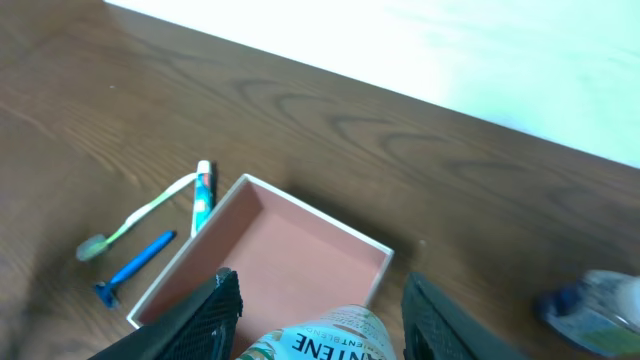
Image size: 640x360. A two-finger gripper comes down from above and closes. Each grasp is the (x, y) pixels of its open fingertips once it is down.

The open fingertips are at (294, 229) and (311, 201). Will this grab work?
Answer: Yes

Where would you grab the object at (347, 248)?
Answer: [[276, 219], [307, 198]]

